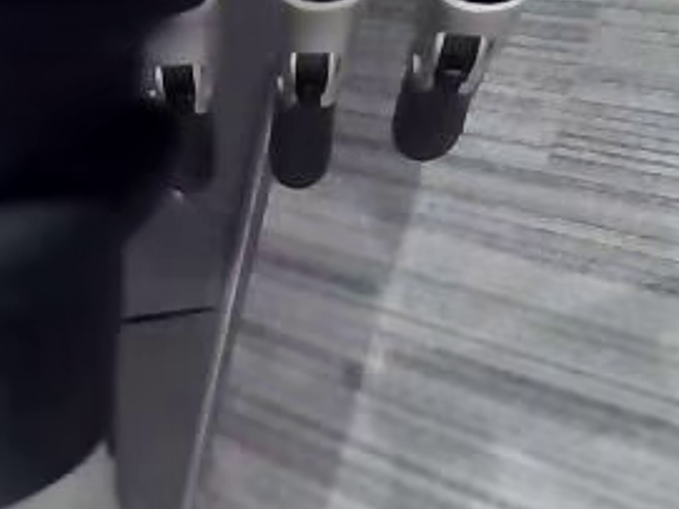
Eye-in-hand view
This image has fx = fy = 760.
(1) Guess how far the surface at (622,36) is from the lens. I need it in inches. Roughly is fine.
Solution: 25 in
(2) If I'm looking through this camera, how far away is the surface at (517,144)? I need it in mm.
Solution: 645 mm
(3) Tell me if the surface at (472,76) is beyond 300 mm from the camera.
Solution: no
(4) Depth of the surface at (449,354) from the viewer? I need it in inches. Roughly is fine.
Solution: 26 in
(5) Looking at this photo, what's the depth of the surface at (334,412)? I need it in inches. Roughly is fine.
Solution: 28 in
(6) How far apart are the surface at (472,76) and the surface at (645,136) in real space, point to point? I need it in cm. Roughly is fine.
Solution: 48 cm
